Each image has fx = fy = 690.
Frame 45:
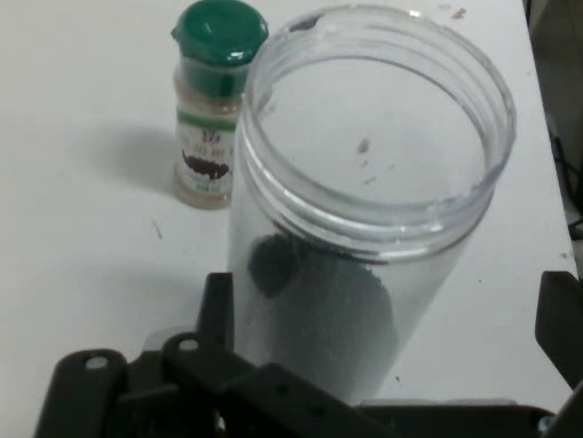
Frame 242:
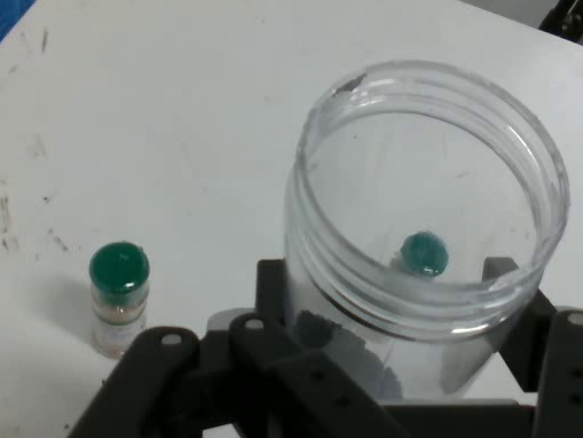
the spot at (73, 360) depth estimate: 49.6 cm
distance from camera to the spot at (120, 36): 67.7 cm
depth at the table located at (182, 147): 61.7 cm
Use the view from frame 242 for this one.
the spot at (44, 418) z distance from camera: 47.1 cm
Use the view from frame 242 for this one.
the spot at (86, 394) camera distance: 48.5 cm
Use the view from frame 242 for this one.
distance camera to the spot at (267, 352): 13.4 cm
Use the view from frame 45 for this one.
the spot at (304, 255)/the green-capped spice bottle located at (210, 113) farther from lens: The green-capped spice bottle located at (210, 113)
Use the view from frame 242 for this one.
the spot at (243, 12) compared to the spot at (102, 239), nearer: The spot at (102, 239)
